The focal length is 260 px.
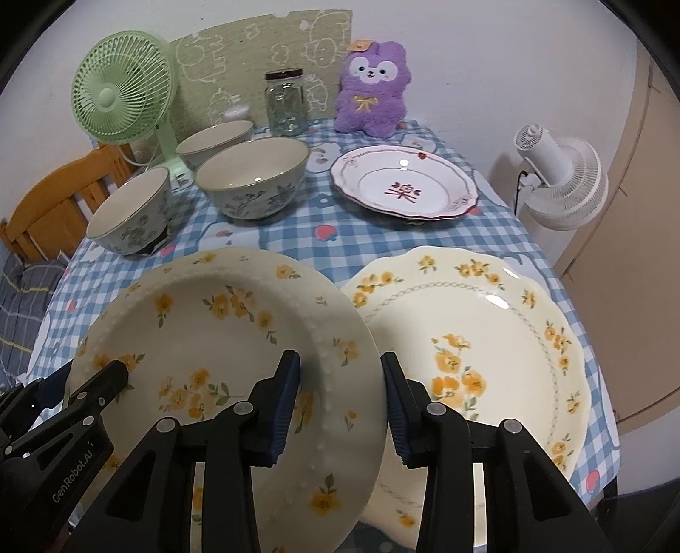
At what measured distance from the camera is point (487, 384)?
15.9cm

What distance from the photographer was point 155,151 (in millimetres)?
384

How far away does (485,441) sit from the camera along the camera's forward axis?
0.063 meters

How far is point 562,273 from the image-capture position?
0.925 meters

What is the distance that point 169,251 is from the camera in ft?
0.844

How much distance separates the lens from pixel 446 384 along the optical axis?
163 millimetres

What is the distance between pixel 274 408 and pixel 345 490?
0.041 metres

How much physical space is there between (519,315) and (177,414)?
0.847 feet

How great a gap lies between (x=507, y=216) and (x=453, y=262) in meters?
0.174

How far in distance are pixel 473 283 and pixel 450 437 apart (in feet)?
0.533

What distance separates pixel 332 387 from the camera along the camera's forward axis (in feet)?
0.336

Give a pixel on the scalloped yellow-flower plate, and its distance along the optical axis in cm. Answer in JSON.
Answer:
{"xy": [489, 340], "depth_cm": 17.8}

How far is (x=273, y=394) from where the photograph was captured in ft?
0.274

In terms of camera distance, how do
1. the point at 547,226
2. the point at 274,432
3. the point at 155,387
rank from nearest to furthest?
the point at 274,432
the point at 155,387
the point at 547,226

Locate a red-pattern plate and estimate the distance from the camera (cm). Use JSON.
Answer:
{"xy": [404, 187], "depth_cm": 30.7}

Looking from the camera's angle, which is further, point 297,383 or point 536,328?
point 536,328

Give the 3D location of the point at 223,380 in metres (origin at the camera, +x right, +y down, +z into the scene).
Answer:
(-0.066, 0.051, 0.136)

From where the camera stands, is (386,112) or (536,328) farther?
(386,112)

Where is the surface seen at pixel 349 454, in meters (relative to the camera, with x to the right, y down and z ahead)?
(0.004, 0.060, 0.084)

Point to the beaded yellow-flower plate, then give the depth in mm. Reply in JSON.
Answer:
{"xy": [238, 340], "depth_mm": 149}
